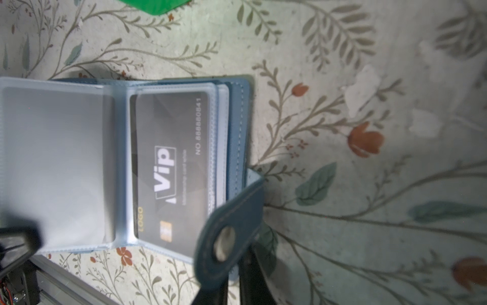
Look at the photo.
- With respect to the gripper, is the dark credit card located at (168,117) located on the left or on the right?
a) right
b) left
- b)
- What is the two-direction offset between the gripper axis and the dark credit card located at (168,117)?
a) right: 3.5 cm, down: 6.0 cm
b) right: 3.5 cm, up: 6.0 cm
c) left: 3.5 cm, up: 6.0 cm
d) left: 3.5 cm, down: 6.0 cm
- c)
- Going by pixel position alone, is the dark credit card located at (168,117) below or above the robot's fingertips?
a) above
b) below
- a)
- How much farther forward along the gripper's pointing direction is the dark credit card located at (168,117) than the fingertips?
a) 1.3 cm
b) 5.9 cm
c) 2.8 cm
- c)
